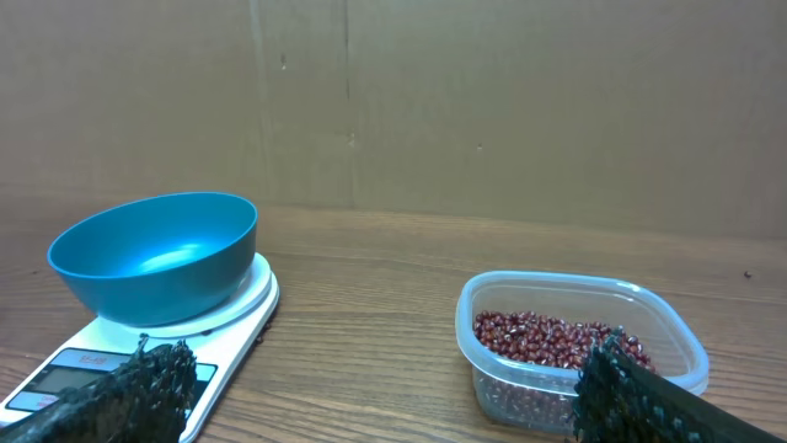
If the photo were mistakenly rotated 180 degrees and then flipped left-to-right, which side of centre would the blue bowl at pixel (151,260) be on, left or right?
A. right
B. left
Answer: B
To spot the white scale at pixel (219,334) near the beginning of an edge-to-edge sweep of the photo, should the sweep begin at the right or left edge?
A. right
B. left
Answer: B
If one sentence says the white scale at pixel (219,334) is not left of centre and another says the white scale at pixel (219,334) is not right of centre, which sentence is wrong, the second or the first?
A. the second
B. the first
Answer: B
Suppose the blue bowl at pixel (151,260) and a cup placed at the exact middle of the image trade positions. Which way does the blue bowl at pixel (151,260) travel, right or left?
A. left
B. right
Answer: B
